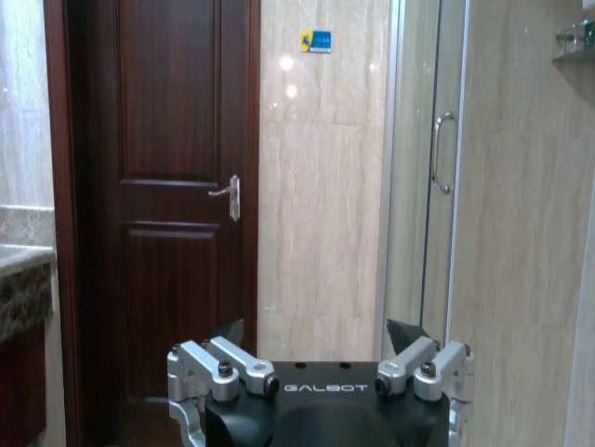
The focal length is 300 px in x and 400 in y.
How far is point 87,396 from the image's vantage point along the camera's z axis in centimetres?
135.8

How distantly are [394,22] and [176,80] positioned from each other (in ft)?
3.053

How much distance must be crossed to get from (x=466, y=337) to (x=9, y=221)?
191.6cm

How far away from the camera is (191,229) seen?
4.470 feet

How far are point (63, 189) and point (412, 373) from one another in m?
1.487

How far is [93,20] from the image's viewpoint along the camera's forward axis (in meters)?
1.271

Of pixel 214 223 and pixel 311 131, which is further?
pixel 214 223

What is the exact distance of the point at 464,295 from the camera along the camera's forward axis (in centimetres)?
129.6

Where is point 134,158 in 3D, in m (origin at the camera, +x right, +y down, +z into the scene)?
(-0.735, -0.227, 1.329)

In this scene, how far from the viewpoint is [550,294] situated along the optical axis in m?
1.304

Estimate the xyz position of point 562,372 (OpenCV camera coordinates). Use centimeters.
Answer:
(118.0, 48.9, 134.0)

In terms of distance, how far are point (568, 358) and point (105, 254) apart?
2.112 meters

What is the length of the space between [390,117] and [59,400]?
1686 mm

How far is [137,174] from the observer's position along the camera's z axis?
133.6cm

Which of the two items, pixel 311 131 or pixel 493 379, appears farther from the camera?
pixel 493 379

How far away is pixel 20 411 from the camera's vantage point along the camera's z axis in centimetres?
121.3

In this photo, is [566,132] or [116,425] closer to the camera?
[566,132]

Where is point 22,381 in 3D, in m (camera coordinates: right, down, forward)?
(-1.120, 0.468, 1.209)

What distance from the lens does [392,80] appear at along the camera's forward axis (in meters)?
1.210

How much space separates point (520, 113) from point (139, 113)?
1613 mm

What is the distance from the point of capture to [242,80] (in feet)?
4.281
